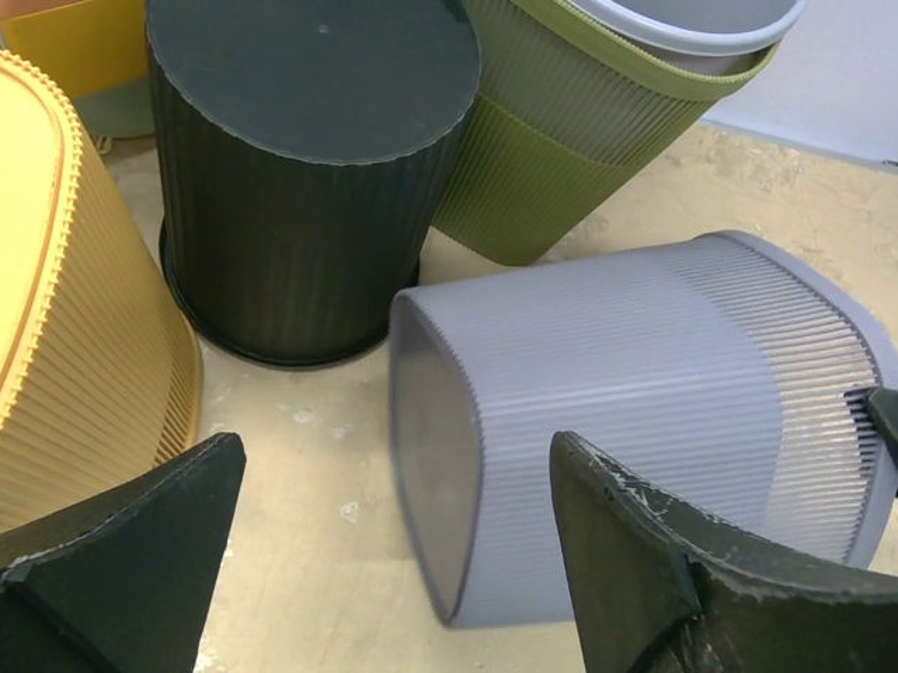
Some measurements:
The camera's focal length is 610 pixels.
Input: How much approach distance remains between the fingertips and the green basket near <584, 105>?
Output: 28.5cm
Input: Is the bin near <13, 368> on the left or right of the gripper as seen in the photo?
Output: left
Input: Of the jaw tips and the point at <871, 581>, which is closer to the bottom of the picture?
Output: the point at <871, 581>
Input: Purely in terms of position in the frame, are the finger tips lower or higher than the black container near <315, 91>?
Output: lower
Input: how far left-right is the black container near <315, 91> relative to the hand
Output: left: 5.3cm
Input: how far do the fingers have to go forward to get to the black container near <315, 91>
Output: 22.8cm
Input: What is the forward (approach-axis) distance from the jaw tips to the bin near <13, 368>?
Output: 5.4cm
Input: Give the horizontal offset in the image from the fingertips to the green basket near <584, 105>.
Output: right: 10.6cm
